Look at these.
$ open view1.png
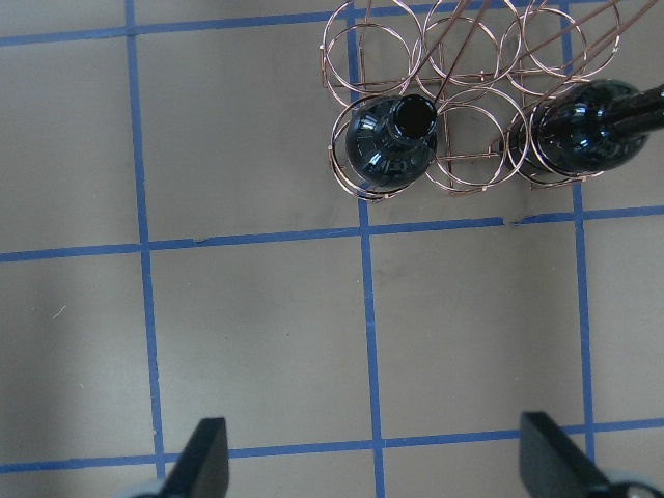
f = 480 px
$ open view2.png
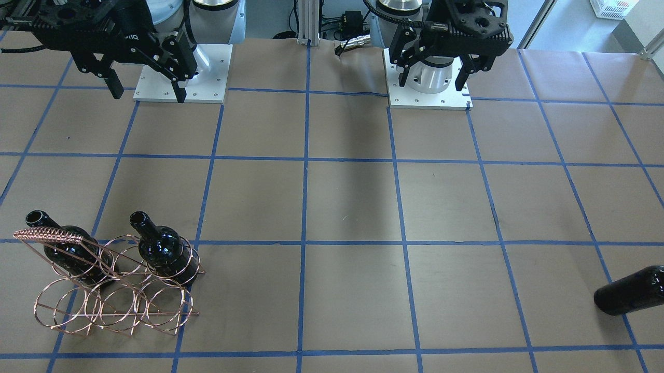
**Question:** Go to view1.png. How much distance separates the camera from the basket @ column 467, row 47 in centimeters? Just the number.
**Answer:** 52.9

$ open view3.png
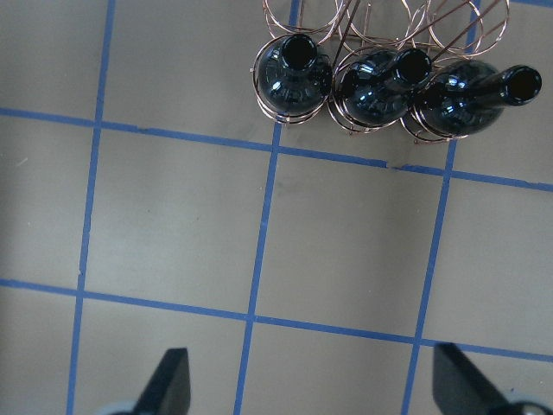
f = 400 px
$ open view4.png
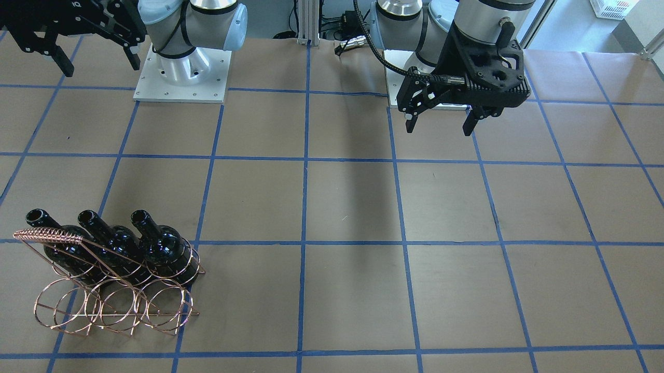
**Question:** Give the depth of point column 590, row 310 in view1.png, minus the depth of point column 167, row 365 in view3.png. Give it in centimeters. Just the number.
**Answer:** 40.6

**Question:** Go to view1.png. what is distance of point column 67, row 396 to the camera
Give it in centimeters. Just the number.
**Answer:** 53.7

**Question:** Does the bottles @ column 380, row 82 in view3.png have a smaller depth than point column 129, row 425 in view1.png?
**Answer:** yes

